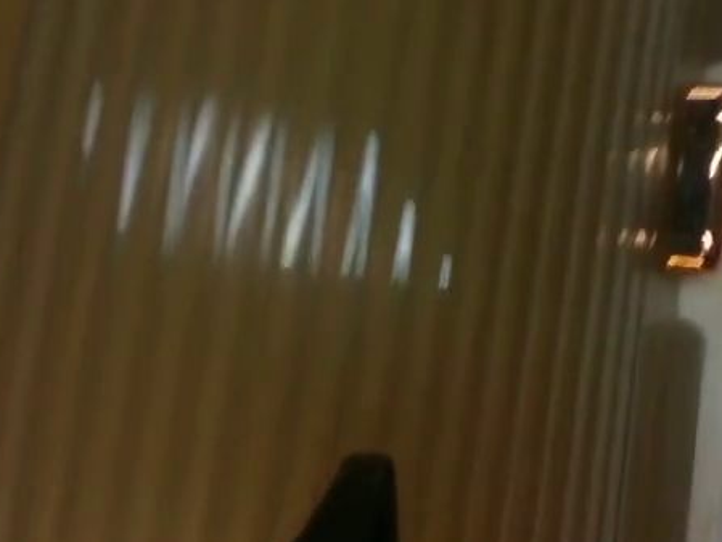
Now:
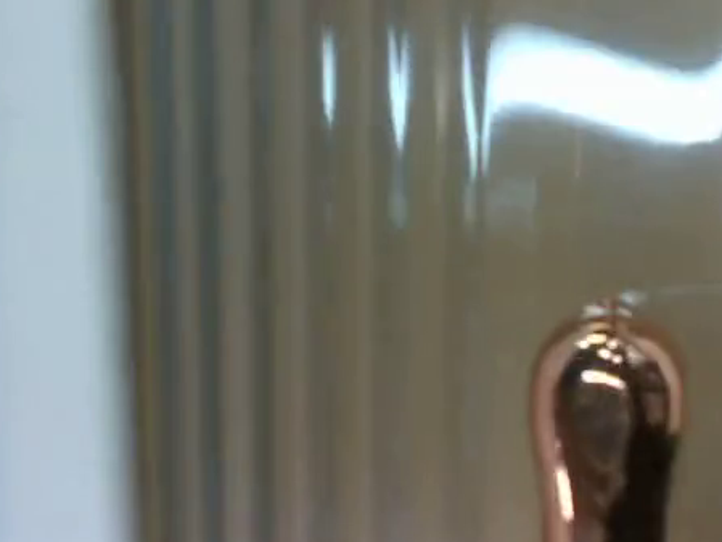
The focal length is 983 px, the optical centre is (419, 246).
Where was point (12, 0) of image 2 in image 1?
out of view
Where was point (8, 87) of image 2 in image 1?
out of view
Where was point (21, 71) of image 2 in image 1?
out of view
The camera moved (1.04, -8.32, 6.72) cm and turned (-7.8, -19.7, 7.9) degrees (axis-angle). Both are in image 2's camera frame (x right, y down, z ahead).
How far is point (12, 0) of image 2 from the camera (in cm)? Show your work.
Match in image 1: out of view, so can't triangulate
Depth by eye ≈ 40.8 cm
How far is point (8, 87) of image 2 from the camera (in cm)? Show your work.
Match in image 1: out of view, so can't triangulate
Depth by eye ≈ 41.8 cm
